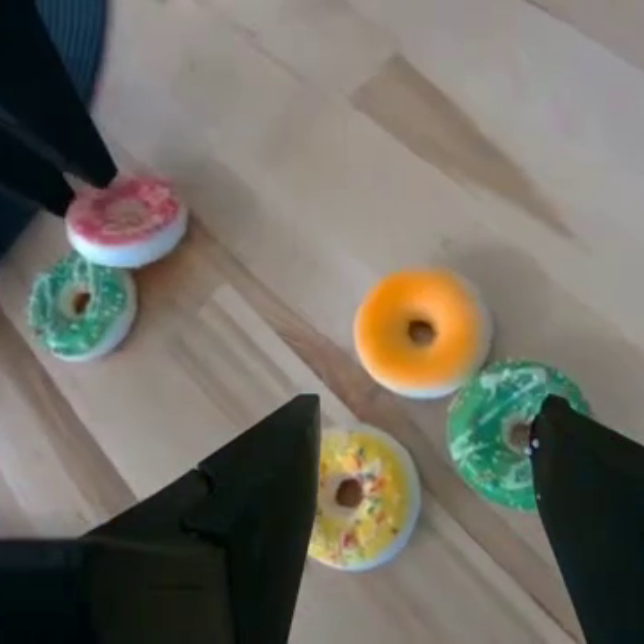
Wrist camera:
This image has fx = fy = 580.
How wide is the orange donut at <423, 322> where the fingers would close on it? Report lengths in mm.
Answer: 49 mm
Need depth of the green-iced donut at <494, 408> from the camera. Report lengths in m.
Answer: 0.19 m
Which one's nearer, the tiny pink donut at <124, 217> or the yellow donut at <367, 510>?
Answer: the yellow donut
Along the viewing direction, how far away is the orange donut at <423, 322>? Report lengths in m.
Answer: 0.21 m
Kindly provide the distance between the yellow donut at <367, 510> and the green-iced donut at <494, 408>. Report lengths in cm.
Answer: 5 cm
